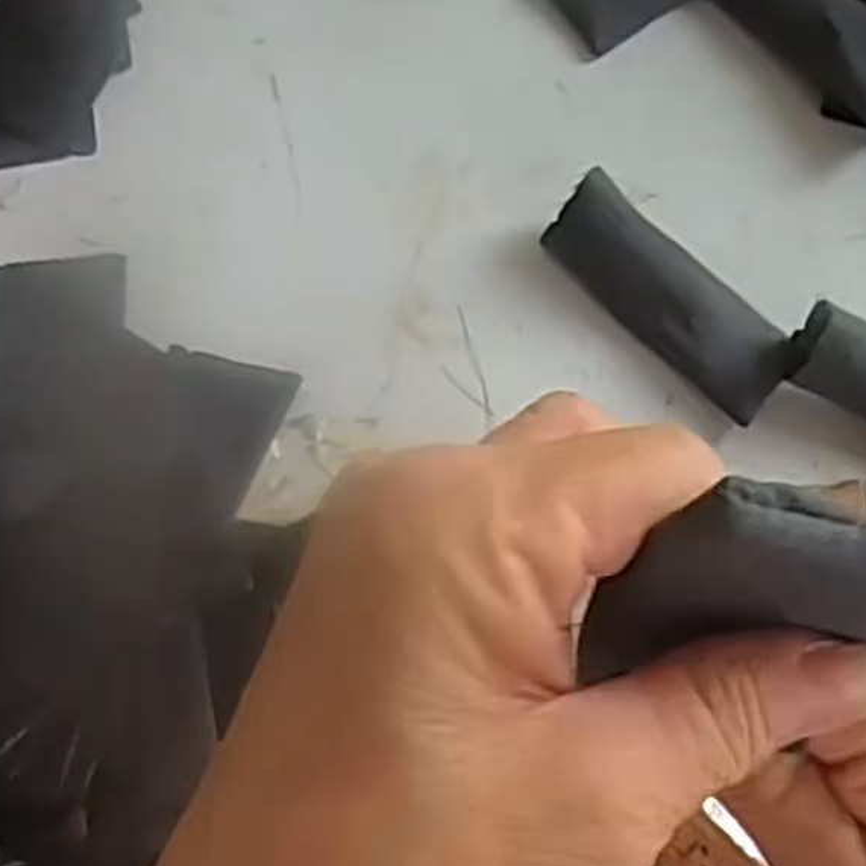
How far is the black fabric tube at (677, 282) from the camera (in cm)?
42.1
